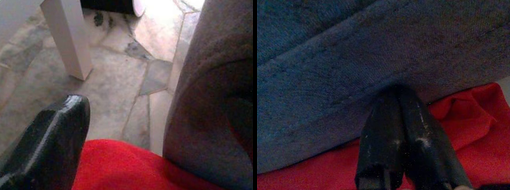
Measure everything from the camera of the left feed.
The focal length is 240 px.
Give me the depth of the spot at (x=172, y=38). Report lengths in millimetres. 728 mm.
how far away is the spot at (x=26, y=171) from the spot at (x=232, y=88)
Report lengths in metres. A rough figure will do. 0.08 m.
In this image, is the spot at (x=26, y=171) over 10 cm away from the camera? Nope.
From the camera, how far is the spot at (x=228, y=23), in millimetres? 94 mm.
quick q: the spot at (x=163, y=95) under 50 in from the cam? Yep.
